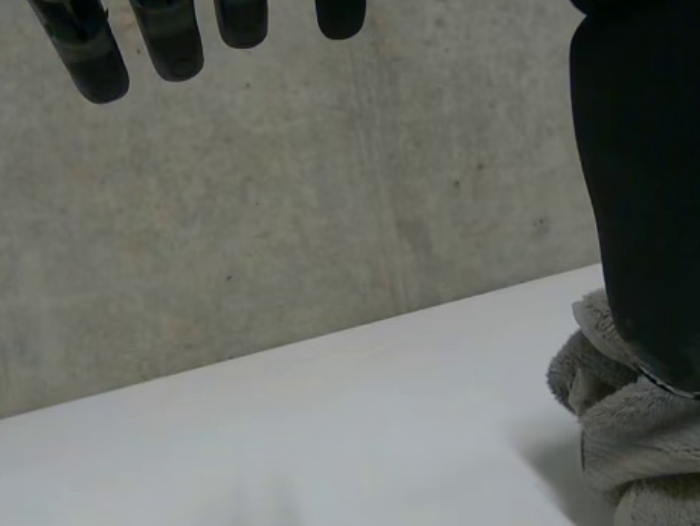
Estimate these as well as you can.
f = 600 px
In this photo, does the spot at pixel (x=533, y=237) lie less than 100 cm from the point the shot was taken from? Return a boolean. true
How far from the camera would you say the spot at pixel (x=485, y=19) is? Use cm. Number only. 74.2
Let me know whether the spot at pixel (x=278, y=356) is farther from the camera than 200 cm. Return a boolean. false
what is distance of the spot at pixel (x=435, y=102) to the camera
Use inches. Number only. 29.5
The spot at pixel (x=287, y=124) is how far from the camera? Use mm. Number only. 715
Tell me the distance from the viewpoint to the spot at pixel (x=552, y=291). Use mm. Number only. 762
